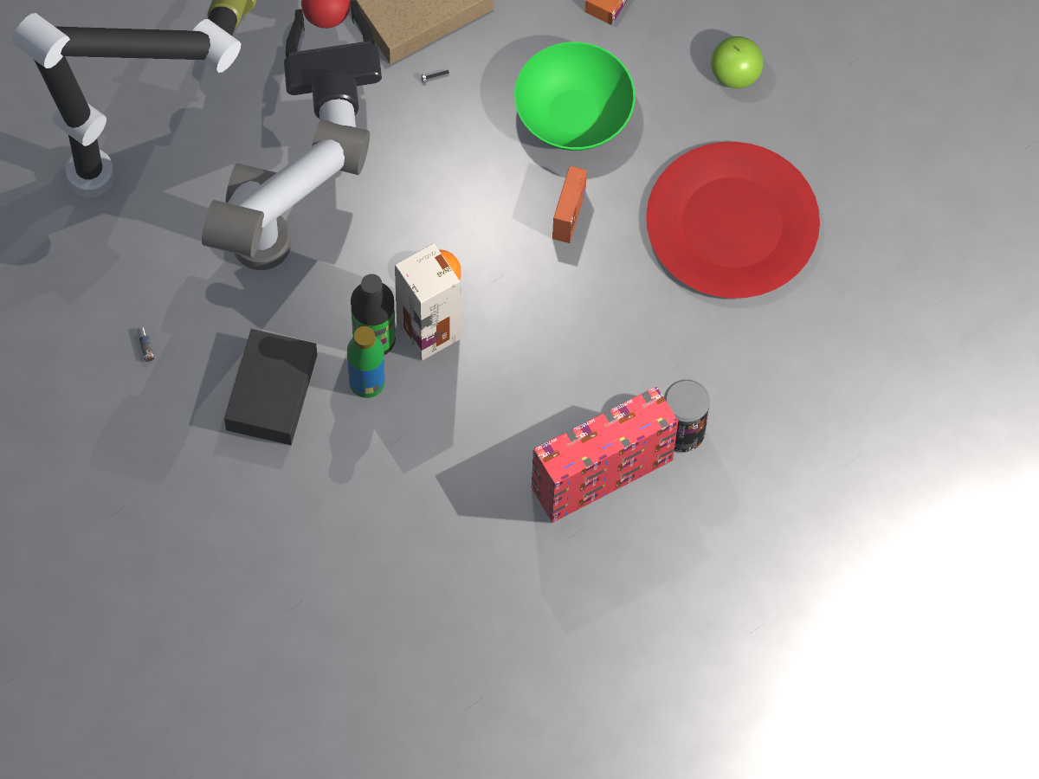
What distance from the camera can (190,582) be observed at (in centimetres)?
544.6

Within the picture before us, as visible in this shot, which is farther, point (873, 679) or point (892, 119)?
point (892, 119)

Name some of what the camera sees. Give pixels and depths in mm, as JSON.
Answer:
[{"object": "bottle", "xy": [374, 310], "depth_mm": 5453}]

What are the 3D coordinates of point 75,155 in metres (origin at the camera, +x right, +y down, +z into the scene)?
(-0.651, -0.344, 5.591)

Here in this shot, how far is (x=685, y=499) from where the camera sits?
550.7cm

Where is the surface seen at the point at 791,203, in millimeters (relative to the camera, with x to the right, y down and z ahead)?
(406, -277, 5686)

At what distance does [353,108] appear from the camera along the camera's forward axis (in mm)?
5600

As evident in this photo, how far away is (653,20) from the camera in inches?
229.00

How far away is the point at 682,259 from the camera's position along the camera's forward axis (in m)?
5.646

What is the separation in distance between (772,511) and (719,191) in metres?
0.515

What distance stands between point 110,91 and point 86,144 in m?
0.251

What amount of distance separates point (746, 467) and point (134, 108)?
1.078 m

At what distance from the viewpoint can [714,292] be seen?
5.621 metres

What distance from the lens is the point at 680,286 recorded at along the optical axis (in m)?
5.641

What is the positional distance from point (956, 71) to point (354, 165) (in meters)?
0.952

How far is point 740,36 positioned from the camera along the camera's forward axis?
5.739 meters
